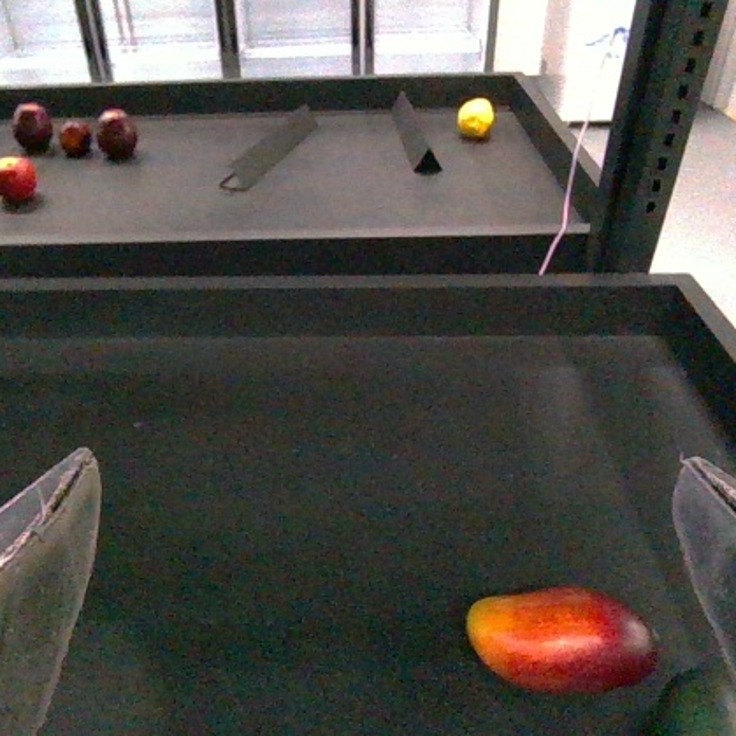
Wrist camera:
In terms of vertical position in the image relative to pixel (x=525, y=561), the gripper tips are further up.
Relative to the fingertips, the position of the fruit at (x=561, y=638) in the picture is lower.
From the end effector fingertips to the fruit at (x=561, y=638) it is 0.431 m.
